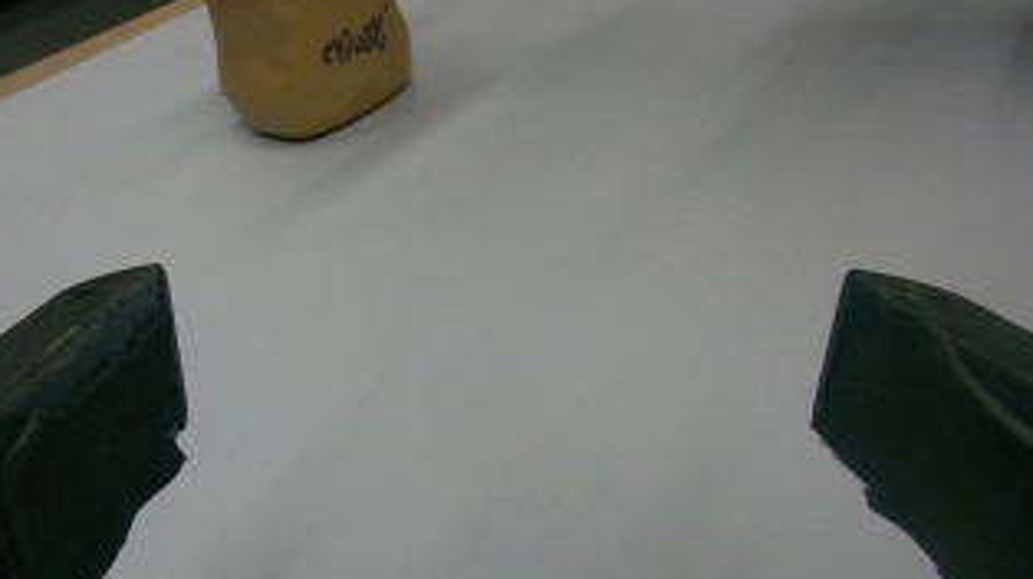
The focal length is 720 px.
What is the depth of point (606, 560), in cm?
14.9
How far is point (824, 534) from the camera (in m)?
0.147
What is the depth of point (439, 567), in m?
0.152
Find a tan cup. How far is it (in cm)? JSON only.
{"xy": [304, 4], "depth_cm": 26.6}
